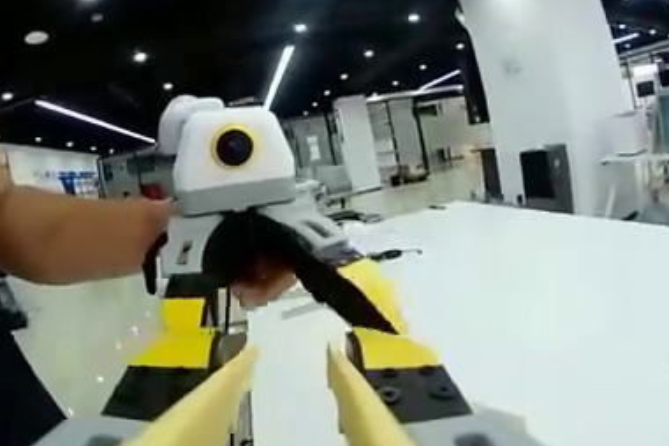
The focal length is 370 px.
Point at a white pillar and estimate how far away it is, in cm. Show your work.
Position in the image: (352, 117)
Edges: (349, 98), (365, 188)
Apparent size = sqrt((365 - 349)^2 + (188 - 98)^2) = 91 px
True size ≈ 141.0 cm
Depth = focal length * true size / apparent size = 370 * 141.0 / 91 = 573.3 cm
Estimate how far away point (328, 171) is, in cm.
587.5
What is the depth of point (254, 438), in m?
0.45
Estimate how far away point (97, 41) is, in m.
3.25
